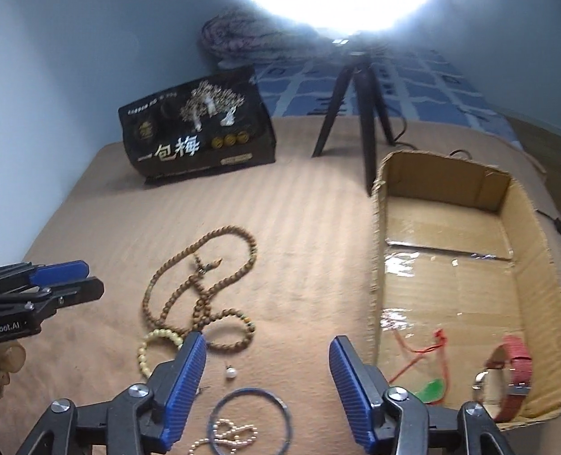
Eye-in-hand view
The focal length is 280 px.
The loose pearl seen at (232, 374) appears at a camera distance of 20.8 centimetres.
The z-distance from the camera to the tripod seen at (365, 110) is 30.2 centimetres.
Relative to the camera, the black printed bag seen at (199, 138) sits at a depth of 39.3 centimetres.
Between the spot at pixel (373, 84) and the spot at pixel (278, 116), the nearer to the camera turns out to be the spot at pixel (373, 84).
